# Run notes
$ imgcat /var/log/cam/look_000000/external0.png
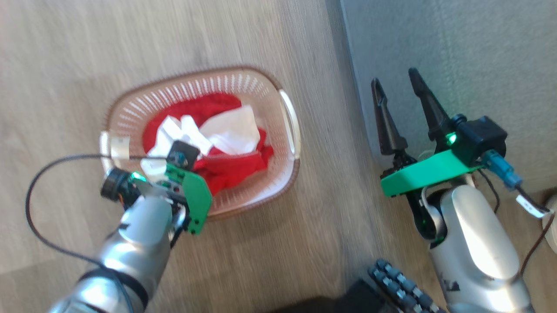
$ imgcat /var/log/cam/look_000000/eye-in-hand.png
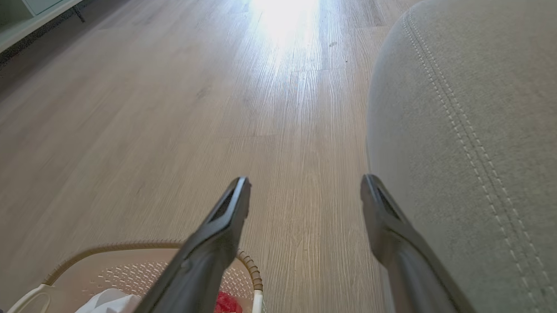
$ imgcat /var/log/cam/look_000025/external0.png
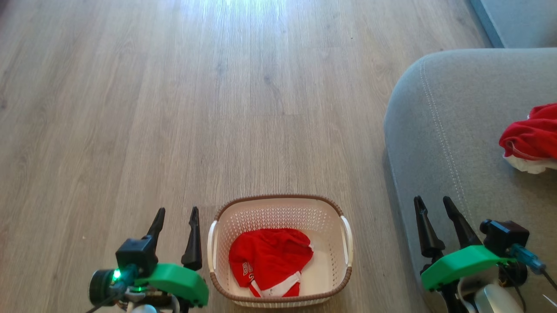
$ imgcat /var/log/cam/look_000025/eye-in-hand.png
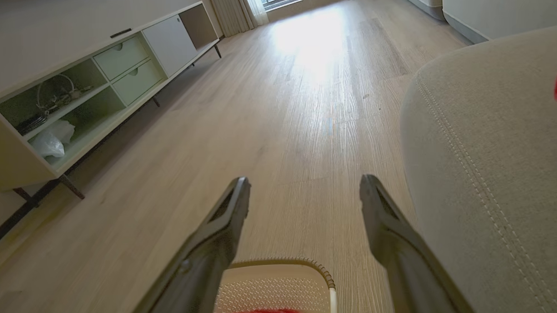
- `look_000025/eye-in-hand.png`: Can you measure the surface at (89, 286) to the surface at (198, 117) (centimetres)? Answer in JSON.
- {"answer_cm": 96.2}
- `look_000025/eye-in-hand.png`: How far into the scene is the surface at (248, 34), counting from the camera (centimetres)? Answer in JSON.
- {"answer_cm": 307.3}
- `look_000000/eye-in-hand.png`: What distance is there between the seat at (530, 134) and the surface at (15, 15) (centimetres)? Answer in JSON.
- {"answer_cm": 169.8}
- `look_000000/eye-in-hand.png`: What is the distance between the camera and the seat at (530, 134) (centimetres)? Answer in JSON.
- {"answer_cm": 15.4}
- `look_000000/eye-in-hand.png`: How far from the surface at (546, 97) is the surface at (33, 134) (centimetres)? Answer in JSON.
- {"answer_cm": 119.8}
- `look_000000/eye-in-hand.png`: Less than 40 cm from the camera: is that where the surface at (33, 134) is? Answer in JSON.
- {"answer": false}
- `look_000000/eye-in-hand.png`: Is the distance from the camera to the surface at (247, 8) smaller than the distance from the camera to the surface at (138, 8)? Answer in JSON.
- {"answer": true}
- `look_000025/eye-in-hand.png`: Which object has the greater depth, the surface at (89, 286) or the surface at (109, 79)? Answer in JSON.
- {"answer": "surface at (109, 79)"}
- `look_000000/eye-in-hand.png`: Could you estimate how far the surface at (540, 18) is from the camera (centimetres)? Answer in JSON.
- {"answer_cm": 21.1}
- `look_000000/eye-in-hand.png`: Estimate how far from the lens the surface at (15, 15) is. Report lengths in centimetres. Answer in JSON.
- {"answer_cm": 115.2}
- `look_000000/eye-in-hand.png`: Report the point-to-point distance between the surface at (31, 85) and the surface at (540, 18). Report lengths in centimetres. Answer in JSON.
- {"answer_cm": 154.7}
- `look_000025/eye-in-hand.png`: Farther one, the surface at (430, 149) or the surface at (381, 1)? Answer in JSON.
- {"answer": "surface at (381, 1)"}
